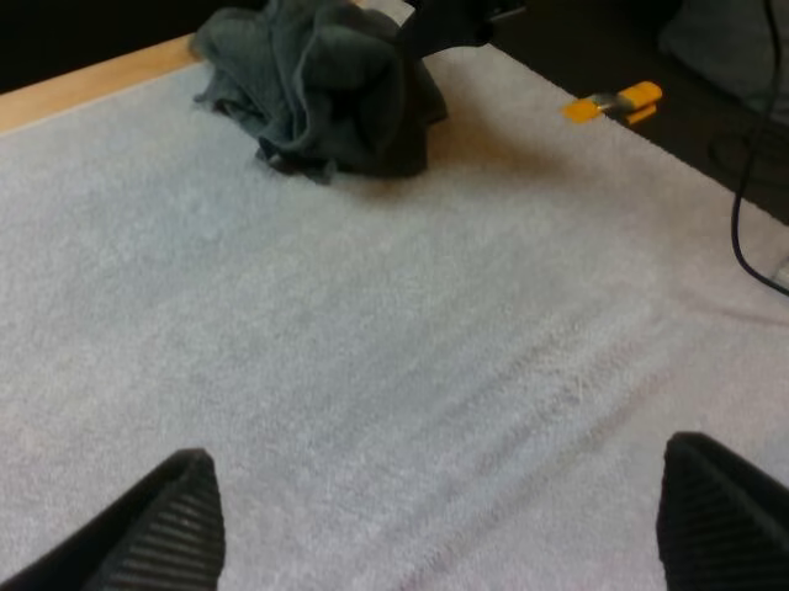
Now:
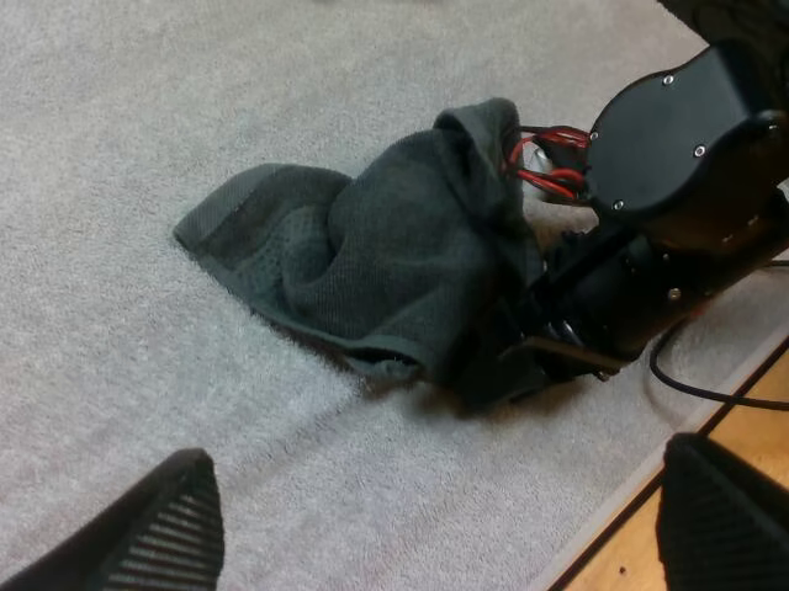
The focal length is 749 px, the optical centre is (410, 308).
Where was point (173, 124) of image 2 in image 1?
[231, 319]
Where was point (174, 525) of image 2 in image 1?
on the gripper
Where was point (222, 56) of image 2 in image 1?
[272, 251]
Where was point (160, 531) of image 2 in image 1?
on the gripper
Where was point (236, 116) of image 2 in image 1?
[287, 304]
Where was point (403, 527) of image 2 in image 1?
out of view
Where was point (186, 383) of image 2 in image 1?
[254, 571]
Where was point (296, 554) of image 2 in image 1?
out of view
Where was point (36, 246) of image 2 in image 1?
[112, 448]
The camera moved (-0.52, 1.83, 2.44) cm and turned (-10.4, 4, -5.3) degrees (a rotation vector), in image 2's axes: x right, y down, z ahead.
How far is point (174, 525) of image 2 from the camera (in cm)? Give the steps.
Match in image 1: it moves with the camera, so can't triangulate
Depth by eye ≈ 8.6 cm
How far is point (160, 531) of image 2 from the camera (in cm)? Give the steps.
Match in image 1: it moves with the camera, so can't triangulate
Depth by eye ≈ 8.2 cm
